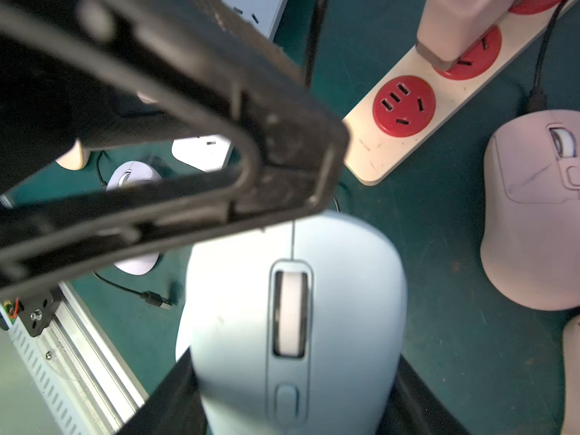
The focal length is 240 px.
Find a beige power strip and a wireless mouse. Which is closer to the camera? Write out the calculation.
Beige power strip: at (378, 151), depth ≈ 16.3 cm
Wireless mouse: at (557, 165), depth ≈ 13.4 cm
Compare the depths: 13.4 < 16.3
Closer: wireless mouse
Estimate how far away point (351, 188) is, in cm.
19.6
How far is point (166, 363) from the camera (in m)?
0.25
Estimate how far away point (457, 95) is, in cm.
15.1
